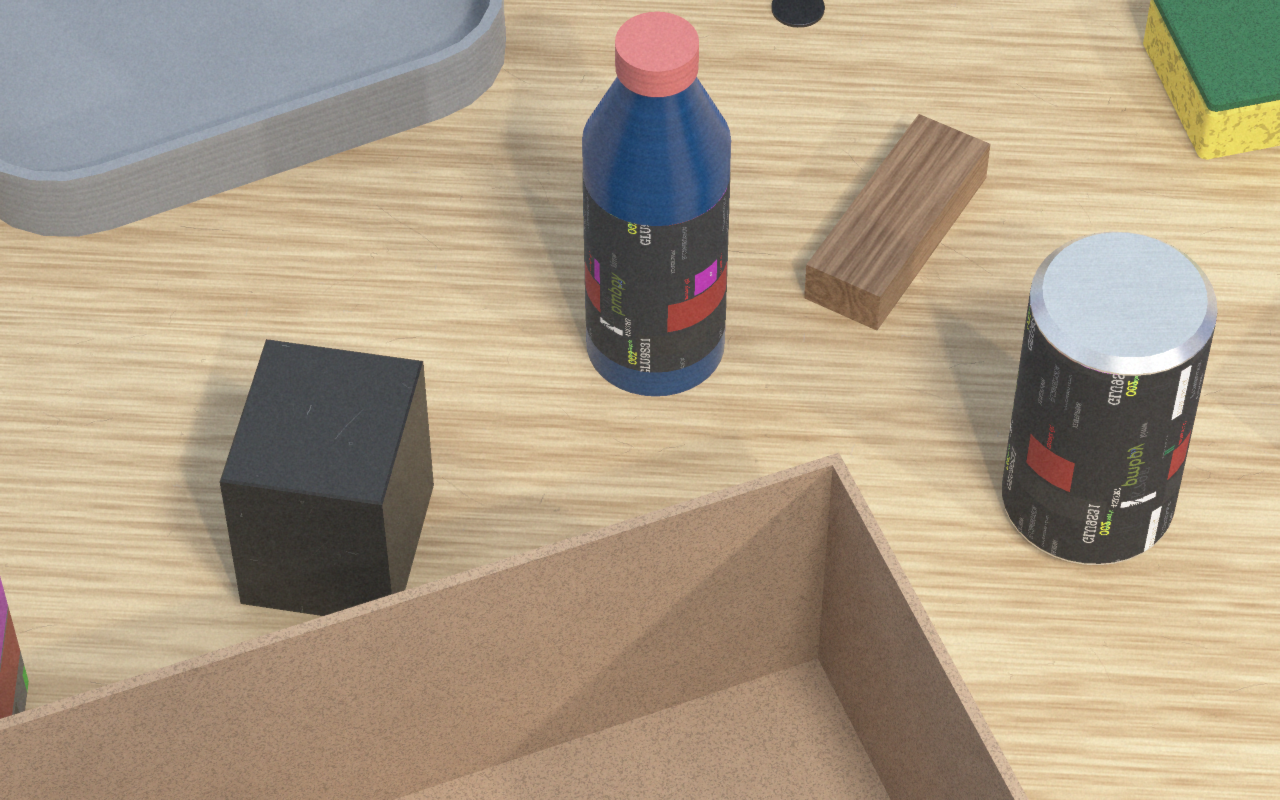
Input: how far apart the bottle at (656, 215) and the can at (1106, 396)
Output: 178mm
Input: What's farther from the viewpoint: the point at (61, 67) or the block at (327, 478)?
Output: the point at (61, 67)
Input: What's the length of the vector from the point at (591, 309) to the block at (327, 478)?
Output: 153mm
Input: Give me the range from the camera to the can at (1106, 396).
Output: 1120mm
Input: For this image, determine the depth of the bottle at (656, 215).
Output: 1171mm
